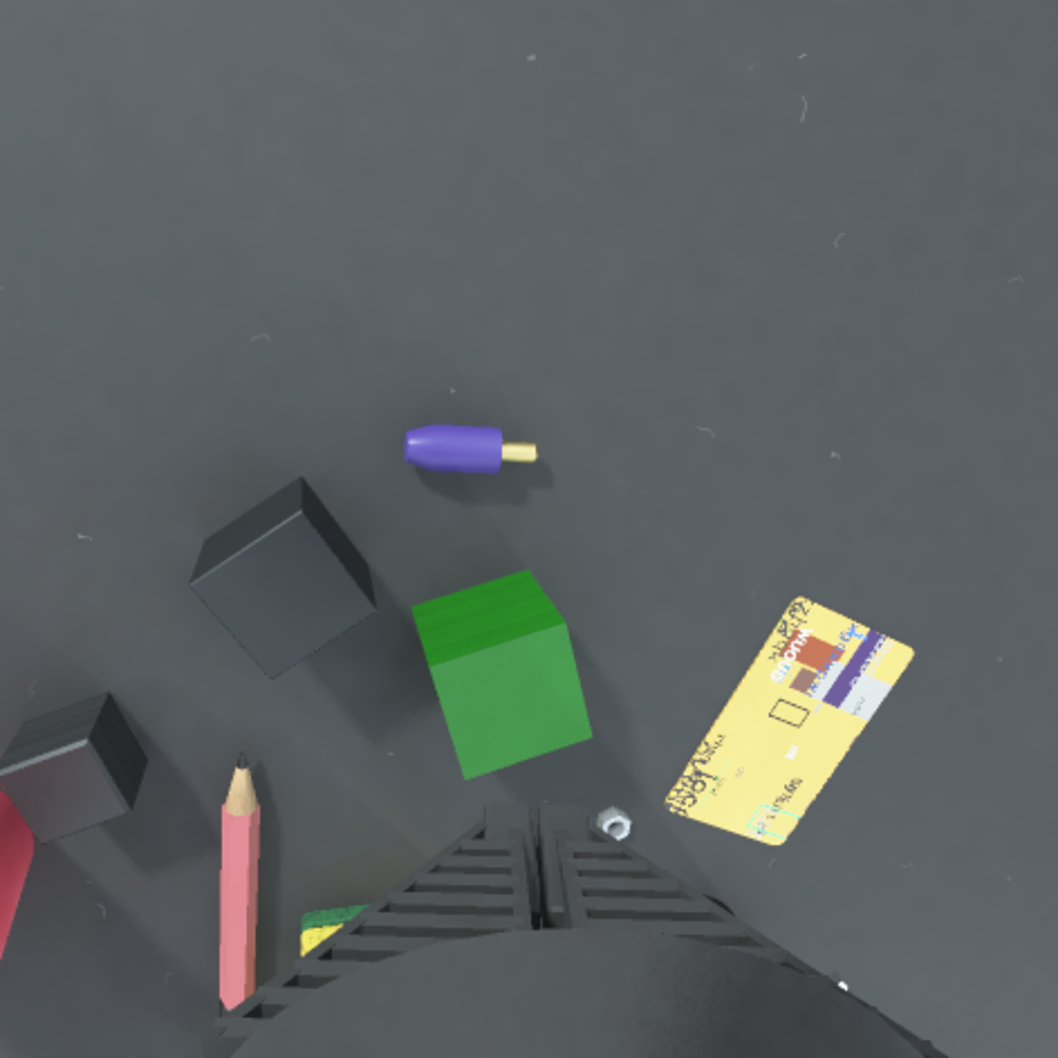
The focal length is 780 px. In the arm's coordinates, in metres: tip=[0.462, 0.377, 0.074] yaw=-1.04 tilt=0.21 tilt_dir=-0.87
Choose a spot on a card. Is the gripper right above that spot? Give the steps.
Card: pixel (787, 722)
Spot straight below the gripper: (436, 584)
Gap right in the image ≈ 0.121 m
Gap up in the image ≈ -0.058 m
Image right, in the arm's axes = (cos(yaw), sin(yaw)) = (cos(-1.04), sin(-1.04)) = (0.506, -0.862)
Image up, in the arm's axes = (-sin(yaw), cos(yaw)) = (0.862, 0.506)
Move = gap right × image right + gap up × image up = 0.121 × (0.506, -0.862) + (-0.058) × (0.862, 0.506) = (0.011, -0.134) m
Target = tip + move = (0.462, 0.377) + (0.011, -0.134) = (0.473, 0.243) m
Length of the move = √(0.011² + (-0.134)²) = 0.134 m
Lined up (within 0.02 m)? 0.134 ≥ 0.02, so no
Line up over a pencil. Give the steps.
Pencil: pixel (238, 888)
Spot straight below the gripper: (436, 584)
Gap right in the image ≈ -0.063 m
Gap up in the image ≈ -0.091 m
Image right, in the arm's axes = (cos(yaw), sin(yaw)) = (cos(-1.04), sin(-1.04)) = (0.506, -0.862)
Image up, in the arm's axes = (-sin(yaw), cos(yaw)) = (0.862, 0.506)
Move = gap right × image right + gap up × image up = -0.063 × (0.506, -0.862) + (-0.091) × (0.862, 0.506) = (-0.110, 0.008) m
Target = tip + move = (0.462, 0.377) + (-0.110, 0.008) = (0.352, 0.385) m
Length of the move = √((-0.110)² + 0.008²) = 0.110 m
Already lined up (within 0.02 m)? 0.110 ≥ 0.02, so no
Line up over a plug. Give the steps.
Plug: pixel (465, 449)
Spot straight below the gripper: (436, 584)
Gap right in the image ≈ 0.006 m
Gap up in the image ≈ 0.043 m
Image right, in the arm's axes = (cos(yaw), sin(yaw)) = (cos(-1.04), sin(-1.04)) = (0.506, -0.862)
Image up, in the arm's axes = (-sin(yaw), cos(yaw)) = (0.862, 0.506)
Move = gap right × image right + gap up × image up = 0.006 × (0.506, -0.862) + 0.043 × (0.862, 0.506) = (0.040, 0.017) m
Target = tip + move = (0.462, 0.377) + (0.040, 0.017) = (0.502, 0.394) m
Length of the move = √(0.040² + 0.017²) = 0.043 m
Already lined up (within 0.02 m)? 0.043 ≥ 0.02, so no
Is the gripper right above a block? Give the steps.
Block: pixel (503, 673)
Spot straight below the gripper: (436, 584)
Gap right in the image ≈ 0.011 m
Gap up in the image ≈ -0.009 m
Image right, in the arm's axes = (cos(yaw), sin(yaw)) = (cos(-1.04), sin(-1.04)) = (0.506, -0.862)
Image up, in the arm's axes = (-sin(yaw), cos(yaw)) = (0.862, 0.506)
Move = gap right × image right + gap up × image up = 0.011 × (0.506, -0.862) + (-0.009) × (0.862, 0.506) = (-0.002, -0.014) m
Target = tip + move = (0.462, 0.377) + (-0.002, -0.014) = (0.460, 0.363) m
Length of the move = √((-0.002)² + (-0.014)²) = 0.014 m
Lined up (within 0.02 m)? 0.014 < 0.02, so yes
